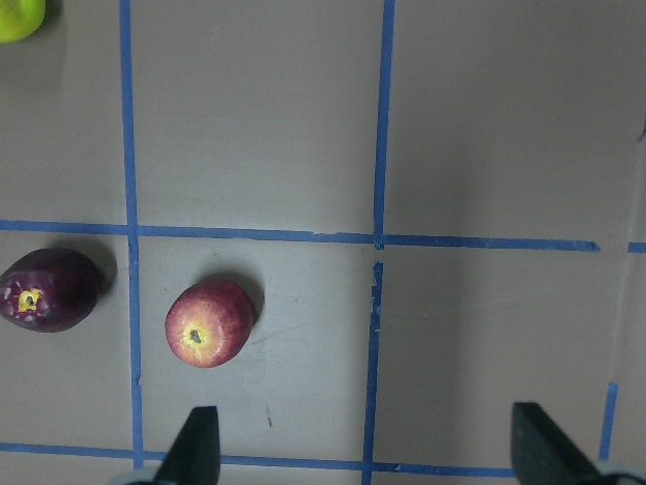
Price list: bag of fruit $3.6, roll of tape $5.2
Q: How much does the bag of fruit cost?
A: The bag of fruit costs $3.6.
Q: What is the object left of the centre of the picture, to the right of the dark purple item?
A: It is a red apple with a yellow patch around its stem end.
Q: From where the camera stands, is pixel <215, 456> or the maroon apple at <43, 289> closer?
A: Pixel <215, 456> is nearer.
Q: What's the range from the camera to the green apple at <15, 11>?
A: Maybe 39.8 centimetres.
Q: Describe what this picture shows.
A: A few round, fruit-like items sit on a grey surface marked into a grid with blue tape, with two dark gripper fingers at the bottom edge.
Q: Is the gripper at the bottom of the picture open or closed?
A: The gripper is open, with its two fingers spread apart.
